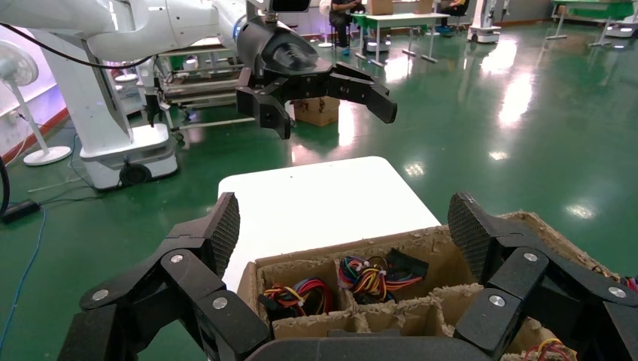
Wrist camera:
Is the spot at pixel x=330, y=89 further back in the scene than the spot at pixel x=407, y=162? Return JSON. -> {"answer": false}
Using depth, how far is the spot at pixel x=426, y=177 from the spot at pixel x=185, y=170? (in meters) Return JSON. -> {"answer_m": 1.58}
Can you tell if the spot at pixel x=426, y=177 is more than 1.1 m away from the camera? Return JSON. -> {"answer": true}
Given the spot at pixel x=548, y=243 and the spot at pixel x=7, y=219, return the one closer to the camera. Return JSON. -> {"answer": "spot at pixel x=548, y=243"}
